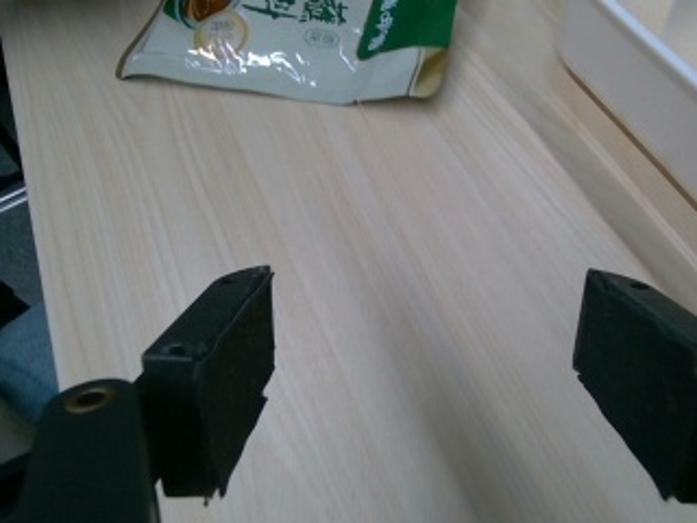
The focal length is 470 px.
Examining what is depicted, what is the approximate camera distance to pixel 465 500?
151 millimetres

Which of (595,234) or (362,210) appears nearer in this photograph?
(595,234)

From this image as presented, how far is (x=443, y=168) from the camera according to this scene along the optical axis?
20.0 centimetres

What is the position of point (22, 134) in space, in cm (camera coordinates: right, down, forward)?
(-17.3, -6.8, 26.1)

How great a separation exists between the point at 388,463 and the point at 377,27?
195 mm

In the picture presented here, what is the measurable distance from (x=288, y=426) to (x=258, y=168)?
0.115 m

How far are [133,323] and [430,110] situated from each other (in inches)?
6.23

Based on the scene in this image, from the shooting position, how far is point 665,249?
0.166 metres

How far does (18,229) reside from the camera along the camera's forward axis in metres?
1.136

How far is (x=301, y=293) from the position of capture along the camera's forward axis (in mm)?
192

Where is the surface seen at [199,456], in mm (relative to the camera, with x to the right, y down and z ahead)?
(-21, 28, 69)

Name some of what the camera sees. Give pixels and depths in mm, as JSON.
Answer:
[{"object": "packet", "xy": [292, 38], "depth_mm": 243}]

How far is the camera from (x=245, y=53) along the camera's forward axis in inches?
9.62

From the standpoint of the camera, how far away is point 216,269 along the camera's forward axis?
204 millimetres

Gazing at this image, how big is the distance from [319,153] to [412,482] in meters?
0.141

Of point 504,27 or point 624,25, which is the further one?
point 504,27

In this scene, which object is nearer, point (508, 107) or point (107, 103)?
point (508, 107)

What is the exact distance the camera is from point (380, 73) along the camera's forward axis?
0.724ft
